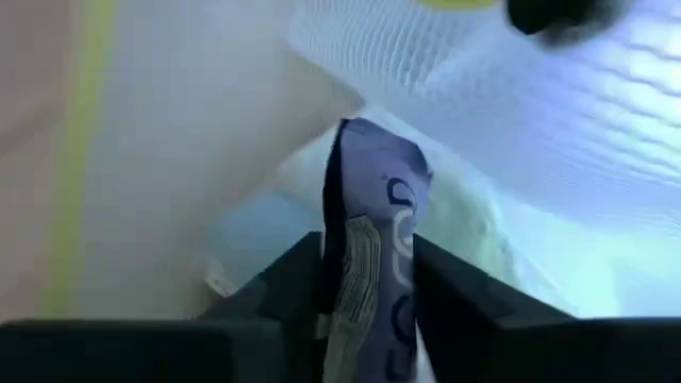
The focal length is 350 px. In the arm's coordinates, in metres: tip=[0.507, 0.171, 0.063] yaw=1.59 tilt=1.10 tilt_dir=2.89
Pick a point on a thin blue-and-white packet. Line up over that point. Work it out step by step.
Thin blue-and-white packet: at (371, 255)
Going straight down, the gripper lands at: (373, 251)
Gap right in the image ≈ -0.011 m
Gap up in the image ≈ -0.013 m
Image right, in the arm's axes = (cos(yaw), sin(yaw)) = (cos(1.59), sin(1.59)) = (-0.019, 1.000)
Image up, in the arm's axes = (-sin(yaw), cos(yaw)) = (-1.000, -0.019)
Move = gap right × image right + gap up × image up = -0.011 × (-0.019, 1.000) + (-0.013) × (-1.000, -0.019) = (0.013, -0.011) m
Target = tip + move = (0.507, 0.171) + (0.013, -0.011) = (0.520, 0.160) m
Distance to move = √(0.013² + (-0.011)²) = 0.017 m
Lined up already (within 0.02 m)? 0.017 < 0.02, so yes
